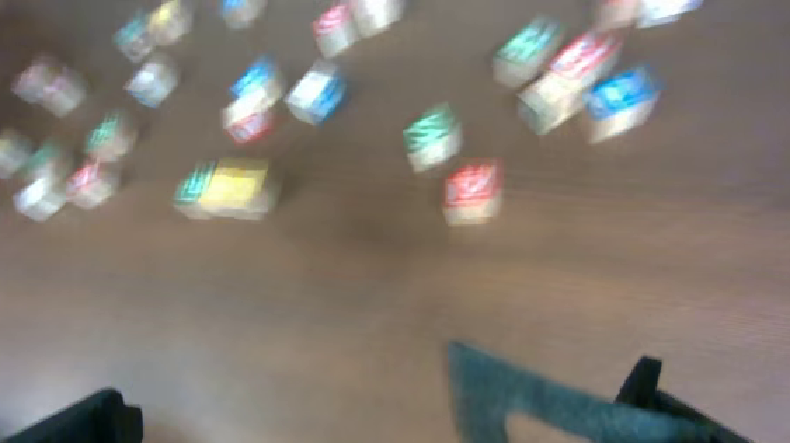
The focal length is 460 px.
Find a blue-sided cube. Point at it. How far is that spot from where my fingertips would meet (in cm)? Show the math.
Where the fingertips would meet: pixel (352, 417), depth ~ 9.5 cm
Blue-sided cube: pixel (316, 97), depth ~ 45.8 cm
Forward = object depth - fingertip depth = 45.8 - 9.5 = 36.3 cm
Right of the fingertips ~ -3.7 cm
Down from the fingertips ~ -18.9 cm
Total distance = sqrt(forward**2 + right**2 + down**2) = sqrt(36.3**2 + (-3.7)**2 + (-18.9)**2) = 41.1 cm
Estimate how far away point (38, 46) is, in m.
0.762
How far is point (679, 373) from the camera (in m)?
0.293
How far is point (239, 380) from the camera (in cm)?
39.4
